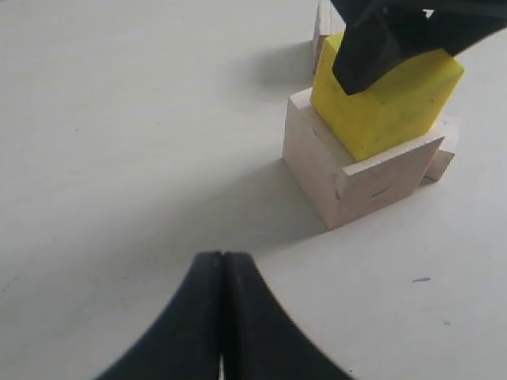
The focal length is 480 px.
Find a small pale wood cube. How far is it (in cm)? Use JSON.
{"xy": [345, 189], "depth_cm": 33.2}
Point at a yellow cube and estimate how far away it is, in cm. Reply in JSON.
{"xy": [399, 107], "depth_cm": 28.4}
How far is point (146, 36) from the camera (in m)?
0.523
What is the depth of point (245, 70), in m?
0.488
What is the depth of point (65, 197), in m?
0.408
